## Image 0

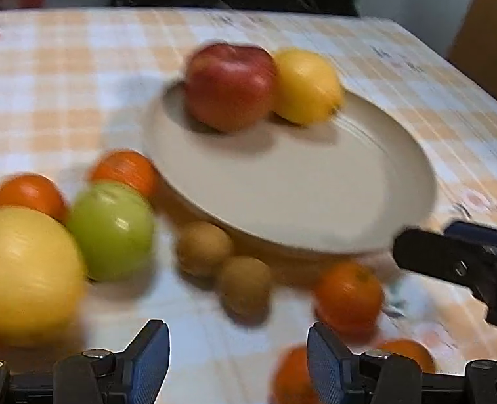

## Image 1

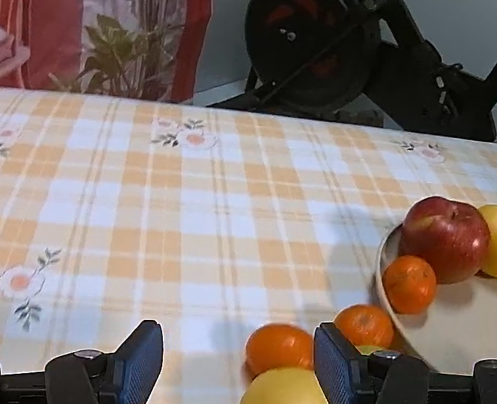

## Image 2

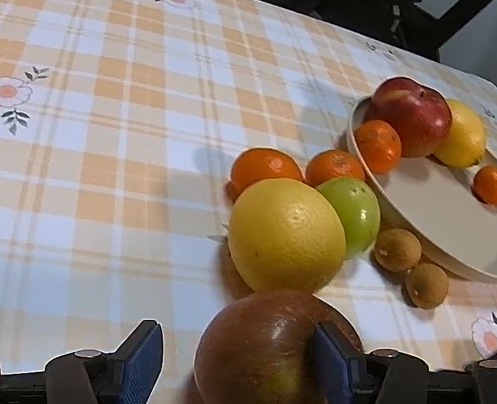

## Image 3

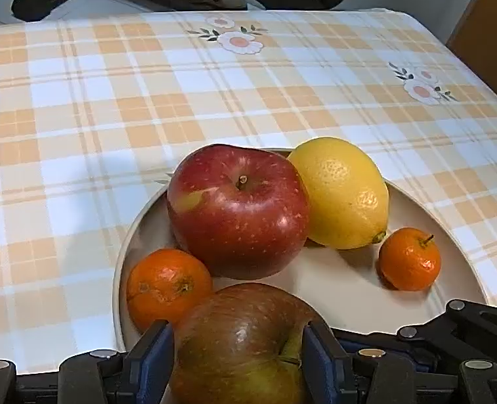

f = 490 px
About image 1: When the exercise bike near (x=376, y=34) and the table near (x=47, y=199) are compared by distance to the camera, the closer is the table.
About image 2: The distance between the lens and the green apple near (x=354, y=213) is 25.8 centimetres.
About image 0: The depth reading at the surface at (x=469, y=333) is 25.8 centimetres.
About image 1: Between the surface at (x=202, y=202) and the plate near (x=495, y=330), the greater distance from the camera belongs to the surface at (x=202, y=202).
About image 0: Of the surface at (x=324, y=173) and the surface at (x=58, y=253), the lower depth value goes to the surface at (x=58, y=253).
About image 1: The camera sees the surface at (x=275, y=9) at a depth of 143.1 centimetres.
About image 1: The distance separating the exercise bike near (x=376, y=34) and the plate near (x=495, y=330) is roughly 113.4 centimetres.
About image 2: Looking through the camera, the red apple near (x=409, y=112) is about 34.7 centimetres away.
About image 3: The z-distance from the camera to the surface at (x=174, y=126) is 31.3 centimetres.
